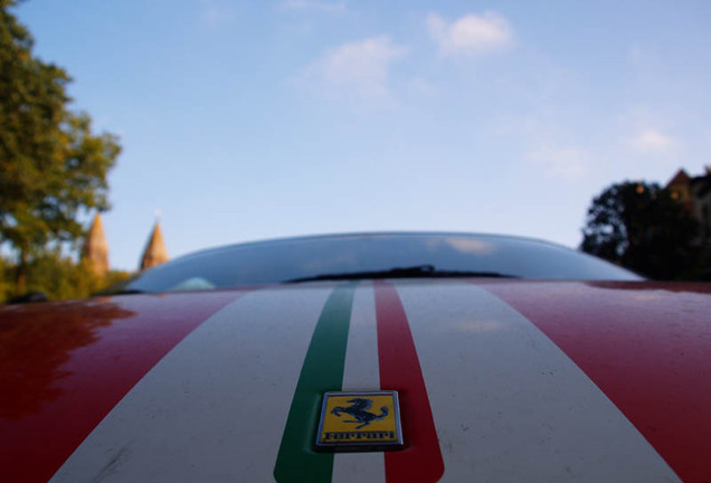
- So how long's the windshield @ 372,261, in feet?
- Estimated 4.4 ft.
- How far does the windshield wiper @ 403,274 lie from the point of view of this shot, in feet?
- I'd estimate 5.2 ft.
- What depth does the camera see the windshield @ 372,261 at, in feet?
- Around 5.4 ft.
